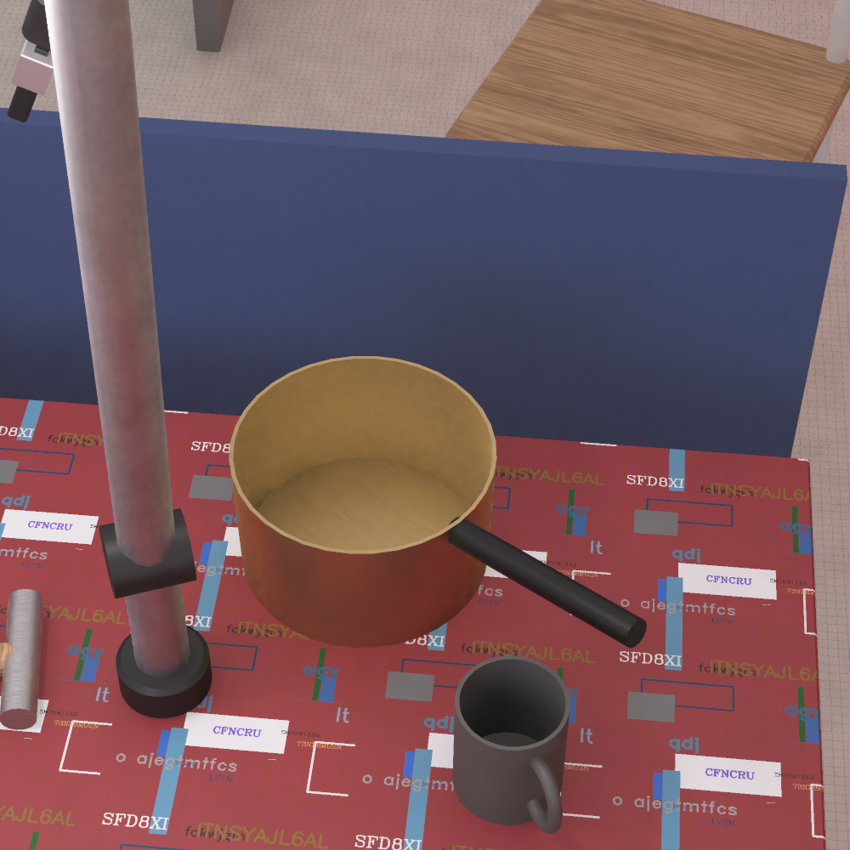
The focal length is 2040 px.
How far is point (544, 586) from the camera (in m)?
1.424
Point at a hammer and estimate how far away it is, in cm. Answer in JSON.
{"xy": [21, 660], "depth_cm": 150.2}
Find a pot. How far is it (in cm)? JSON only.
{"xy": [378, 490], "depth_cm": 164.7}
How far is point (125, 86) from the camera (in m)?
1.005
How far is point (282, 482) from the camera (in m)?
1.651
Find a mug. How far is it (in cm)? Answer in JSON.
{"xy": [511, 718], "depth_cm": 147.5}
